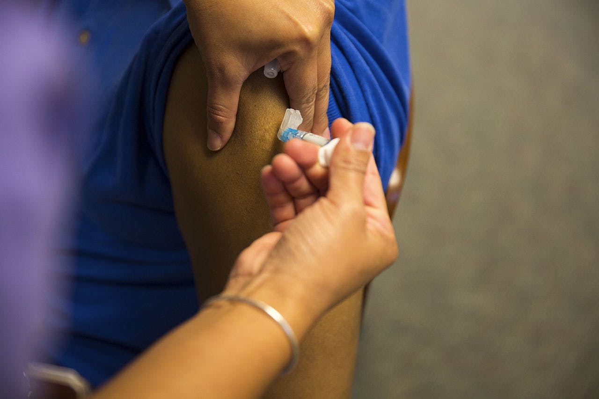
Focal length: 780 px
camera range to the silver bracelet:
48.1 cm
pixel (x=313, y=270) z-depth:
50.7 cm
camera-nearest of pixel (x=332, y=105) and pixel (x=282, y=251):
pixel (x=282, y=251)
measured depth of pixel (x=259, y=54):
58.0 cm
